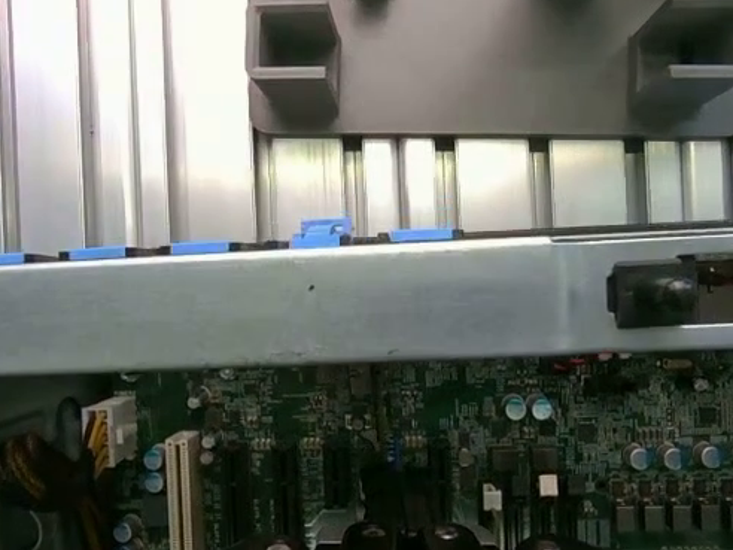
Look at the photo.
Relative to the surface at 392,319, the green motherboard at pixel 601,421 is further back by 14.2 cm.
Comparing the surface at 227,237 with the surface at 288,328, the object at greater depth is the surface at 227,237.
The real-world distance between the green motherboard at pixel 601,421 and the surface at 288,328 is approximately 18.1 cm.
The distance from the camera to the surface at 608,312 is 8.3 cm.
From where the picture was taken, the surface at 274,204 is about 25.9 cm away.
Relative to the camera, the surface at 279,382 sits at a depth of 23.7 cm.
